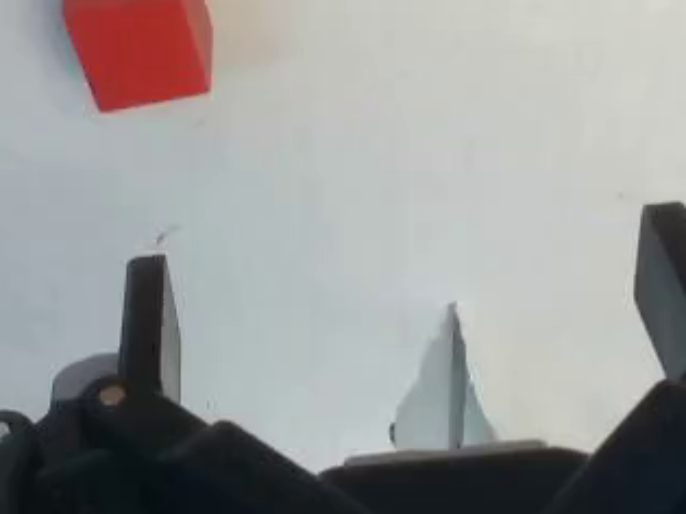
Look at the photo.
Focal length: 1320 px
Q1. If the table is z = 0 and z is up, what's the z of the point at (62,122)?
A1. 0.000 m

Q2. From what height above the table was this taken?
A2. 0.516 m

